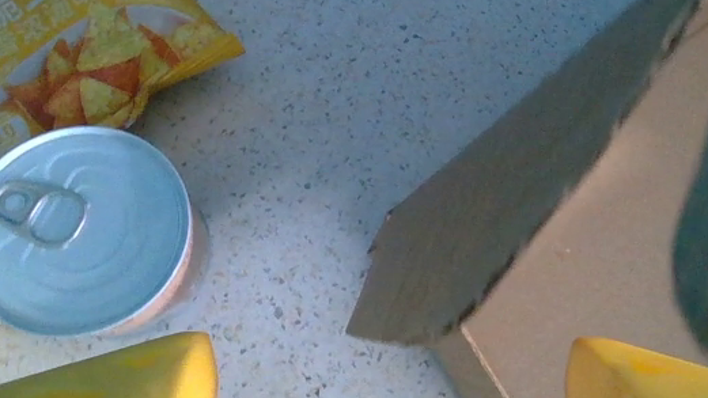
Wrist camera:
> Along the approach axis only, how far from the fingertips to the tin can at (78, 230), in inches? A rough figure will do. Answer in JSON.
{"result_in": 3}
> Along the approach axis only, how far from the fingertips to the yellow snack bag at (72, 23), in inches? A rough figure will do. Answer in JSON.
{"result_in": 7}
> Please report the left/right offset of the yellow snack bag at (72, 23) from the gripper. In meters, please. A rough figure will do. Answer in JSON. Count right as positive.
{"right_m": -0.15}
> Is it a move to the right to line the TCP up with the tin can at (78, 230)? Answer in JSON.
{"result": false}
